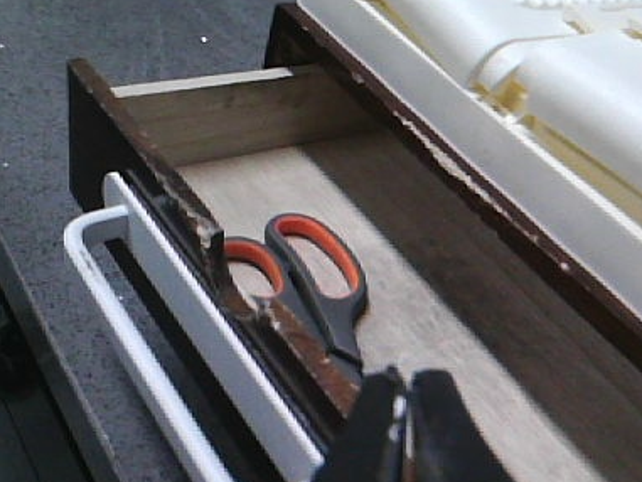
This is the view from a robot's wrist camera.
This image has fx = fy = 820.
1. What's the distance from my viewpoint to the spot at pixel x=588, y=462? Reply in plain English.
The camera sees the spot at pixel x=588, y=462 at a depth of 34.4 centimetres.
2. What's the camera's distance to the spot at pixel x=155, y=368? Reply in plain English.
The spot at pixel x=155, y=368 lies at roughly 29.9 centimetres from the camera.
3. From the camera's point of view, is the spot at pixel x=533, y=181 or the spot at pixel x=299, y=149 farther away? Reply in plain English.
Measured from the camera, the farther of the spot at pixel x=299, y=149 and the spot at pixel x=533, y=181 is the spot at pixel x=299, y=149.
4. How much distance separates the camera from the spot at pixel x=137, y=155? Reply in plain English.
From the look of it, the spot at pixel x=137, y=155 is 35.1 centimetres from the camera.
5. From where this photo was taken, how far away is the spot at pixel x=145, y=396? Reply in plain English.
Looking through the camera, the spot at pixel x=145, y=396 is about 30.2 centimetres away.
